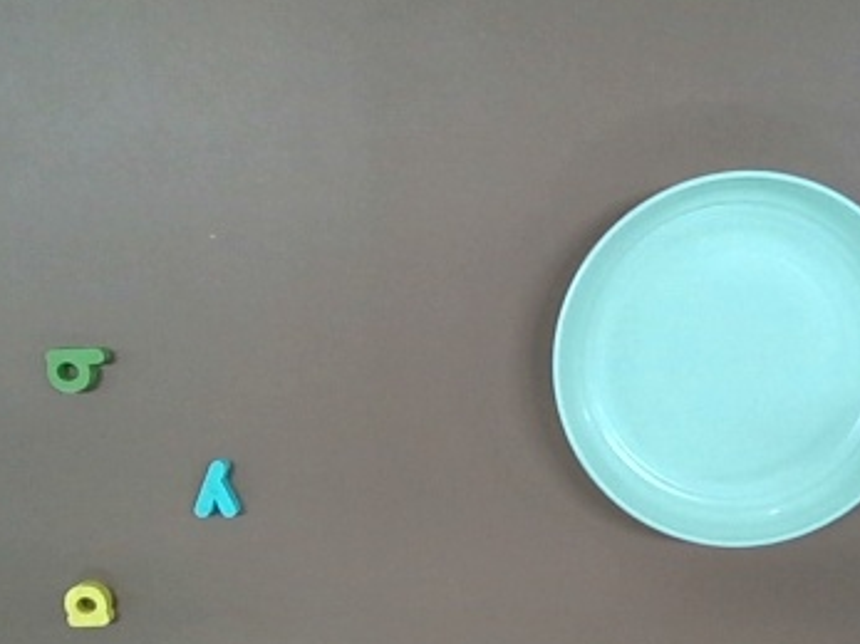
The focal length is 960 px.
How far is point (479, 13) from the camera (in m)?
0.491
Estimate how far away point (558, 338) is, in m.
0.502
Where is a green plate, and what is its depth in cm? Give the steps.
Position in the image: (744, 343)
Edges: (742, 172), (742, 546)
Apparent size = 546 - 172 = 374 px
Real size ~ 19.9 cm
Distance = focal length * real size / apparent size = 960 * 19.9 / 374 = 51.1 cm
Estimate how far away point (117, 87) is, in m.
0.498
